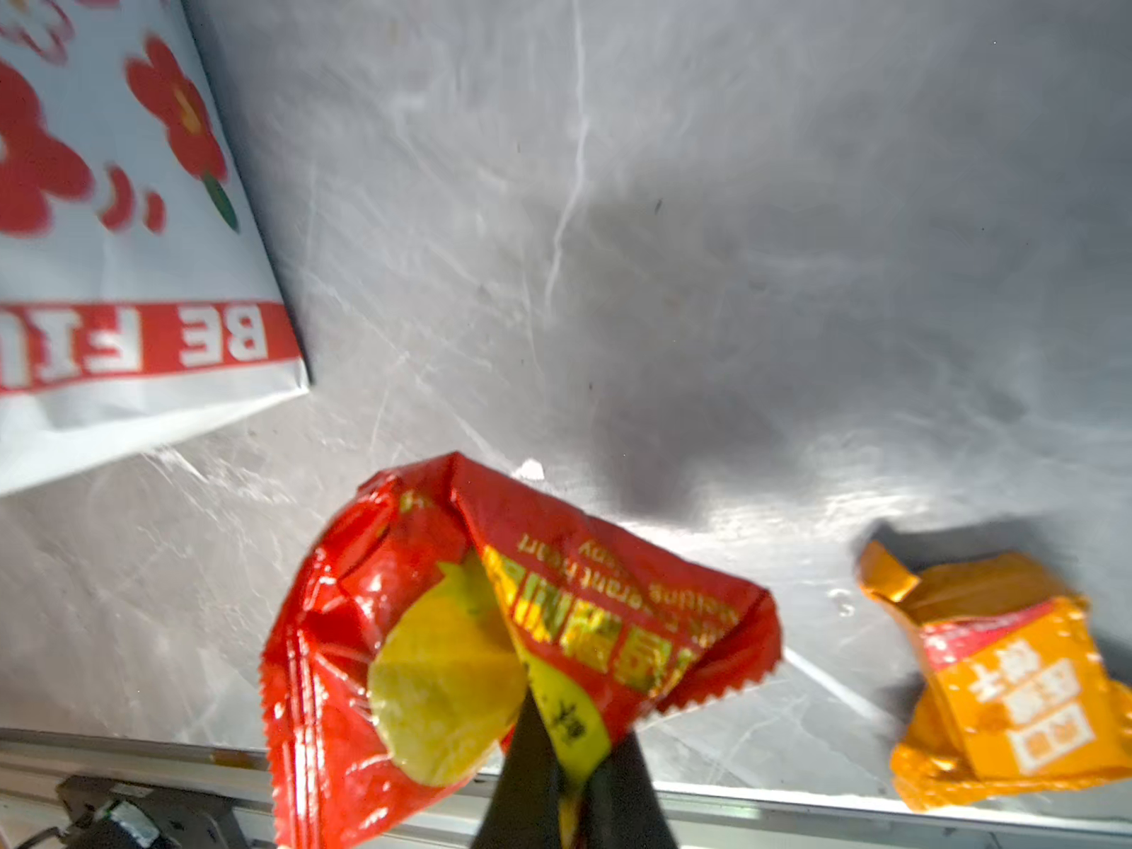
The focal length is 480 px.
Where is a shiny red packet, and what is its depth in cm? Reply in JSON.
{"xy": [422, 626], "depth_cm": 8.2}
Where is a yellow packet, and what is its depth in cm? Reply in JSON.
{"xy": [1025, 720], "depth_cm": 10.9}
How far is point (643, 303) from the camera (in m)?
0.138
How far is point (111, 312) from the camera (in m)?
0.125
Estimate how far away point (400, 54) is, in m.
0.144
